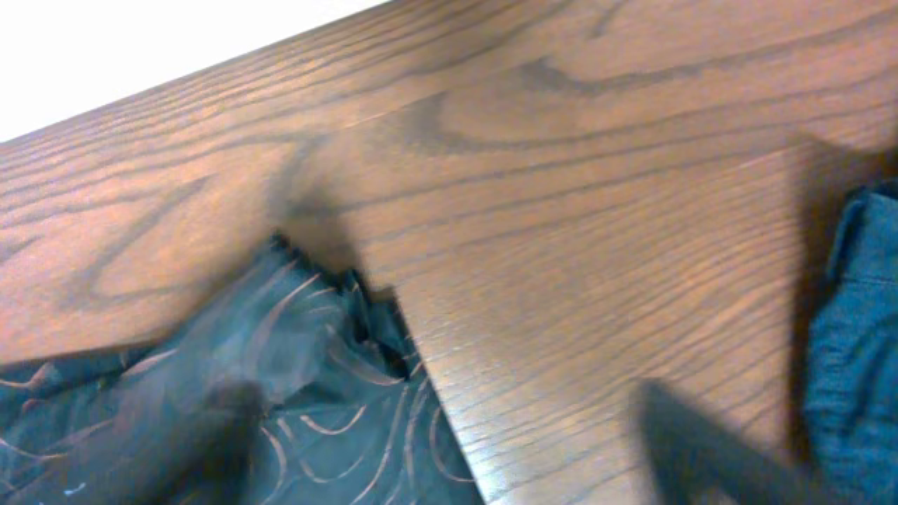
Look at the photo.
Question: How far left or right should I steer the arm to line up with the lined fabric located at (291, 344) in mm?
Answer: Laterally, the lined fabric located at (291, 344) lies away from the gripper tips by 87 mm to the left.

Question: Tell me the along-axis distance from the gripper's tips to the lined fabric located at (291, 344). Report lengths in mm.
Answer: In the gripper's forward direction, the gap from the tips to the lined fabric located at (291, 344) measures 136 mm.

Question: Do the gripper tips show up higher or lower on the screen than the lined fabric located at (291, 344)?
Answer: In the photo, the gripper tips appear lower than the lined fabric located at (291, 344).

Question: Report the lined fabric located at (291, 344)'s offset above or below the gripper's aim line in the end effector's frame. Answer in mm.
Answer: The TCP, moving up or down in the gripper frame to center on the lined fabric located at (291, 344), needs to go 82 mm down.

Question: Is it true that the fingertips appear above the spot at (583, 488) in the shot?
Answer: Yes.

